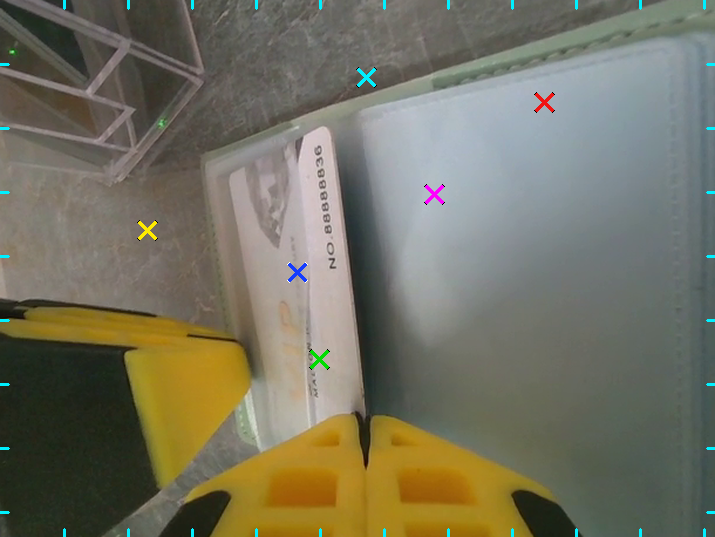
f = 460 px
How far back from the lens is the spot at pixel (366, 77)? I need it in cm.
Estimated at 10.7 centimeters.

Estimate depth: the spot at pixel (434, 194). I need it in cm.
Around 9.5 centimeters.

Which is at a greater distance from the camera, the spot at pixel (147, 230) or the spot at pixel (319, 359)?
It would be the spot at pixel (147, 230).

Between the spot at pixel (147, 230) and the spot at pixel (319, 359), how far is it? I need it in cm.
About 14.1 centimeters.

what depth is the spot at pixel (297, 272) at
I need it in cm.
10.9 centimeters or so.

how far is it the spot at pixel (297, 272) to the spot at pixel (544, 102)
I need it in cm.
6.3 centimeters

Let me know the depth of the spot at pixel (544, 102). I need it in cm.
I'd say 8.0 centimeters.

